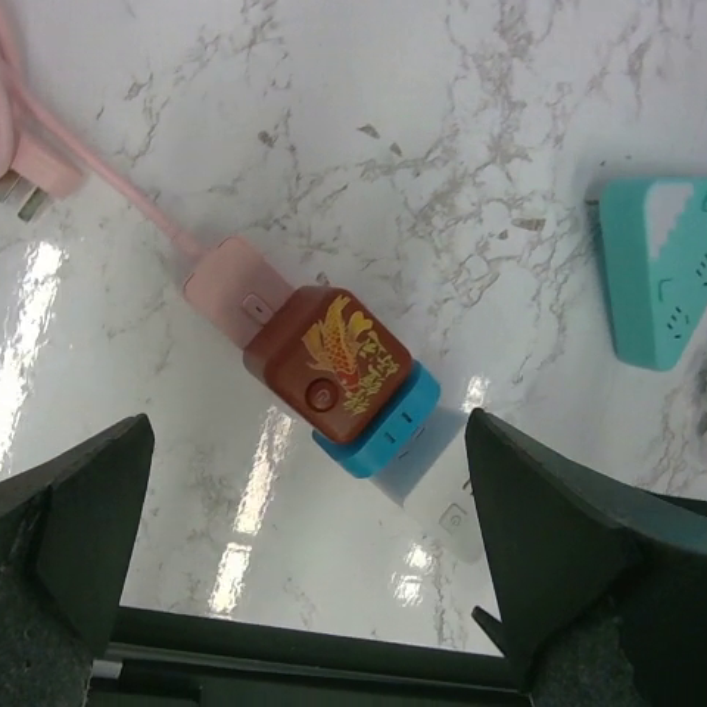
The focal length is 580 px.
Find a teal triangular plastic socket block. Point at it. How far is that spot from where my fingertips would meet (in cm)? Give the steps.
Where the fingertips would meet: pixel (306, 428), depth ≈ 14.9 cm
Teal triangular plastic socket block: pixel (673, 231), depth ≈ 36.2 cm
Forward = object depth − fingertip depth = 36.2 − 14.9 = 21.3 cm
Right of the fingertips ≈ 23.0 cm
Down from the fingertips ≈ -9.7 cm
Straight-line distance = √(forward² + right² + down²) = √(21.3² + 23.0² + (-9.7)²) = 32.8 cm
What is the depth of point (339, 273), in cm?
34.5
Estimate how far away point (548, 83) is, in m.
0.370
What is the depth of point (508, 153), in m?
0.368
